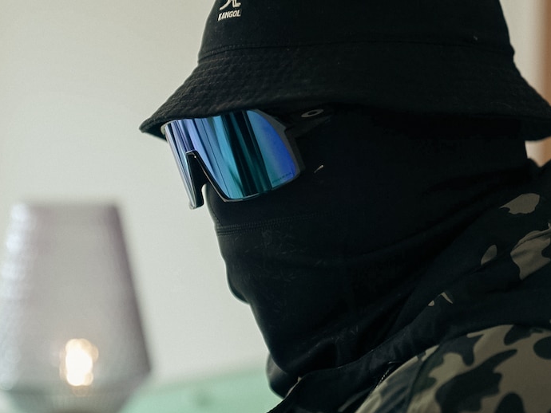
Report the depth value at the bucket hat brim. [centimetres] Answer in a sentence.
=> From the viewpoint of this photo, the bucket hat brim is 79.1 centimeters away.
How far away from the viewer does the black face mask sit? [centimetres] Answer in a sentence.
=> Seen from the camera, the black face mask lies at a depth of 83.0 centimeters.
Checking: how far is the blue mirrored sunglasses from my camera right now? [centimetres] Tell me briefly.
=> The depth of the blue mirrored sunglasses is 82.9 centimeters.
What's the distance from my viewpoint to the spot at (x=307, y=215)? [centimetres] Answer in a sentence.
=> The spot at (x=307, y=215) has a depth from the camera of 83.4 centimeters.
what's the real distance the bucket hat brim @ (x=364, y=84) to the black face mask @ (x=358, y=229)
[centimetres] Answer in a sentence.
=> The black face mask @ (x=358, y=229) lies at a distance from the bucket hat brim @ (x=364, y=84) of about 10.3 centimeters.
Less than 100 centimeters from the camera: is that where the spot at (x=267, y=298) is? Reply YES or NO.
=> YES
What is the depth value of the spot at (x=295, y=347)? [centimetres] Answer in a sentence.
=> From where the picture was taken, the spot at (x=295, y=347) is about 86.5 centimeters away.
Find out if the spot at (x=203, y=136) is farther than 36 centimeters from the camera
Reply YES or NO.
=> YES
